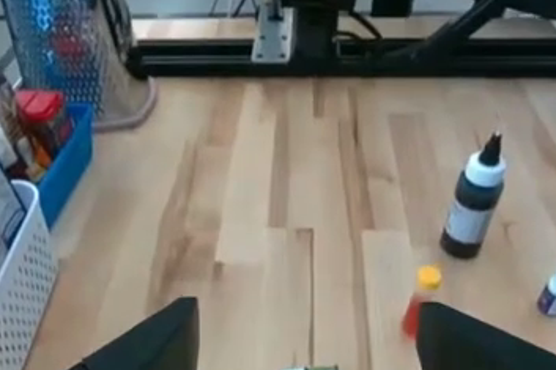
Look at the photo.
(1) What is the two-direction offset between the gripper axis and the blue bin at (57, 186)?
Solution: Left: 20.6 centimetres, then down: 6.9 centimetres.
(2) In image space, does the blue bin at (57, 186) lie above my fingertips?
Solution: Yes.
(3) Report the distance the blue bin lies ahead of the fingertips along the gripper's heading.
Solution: 37.0 centimetres.
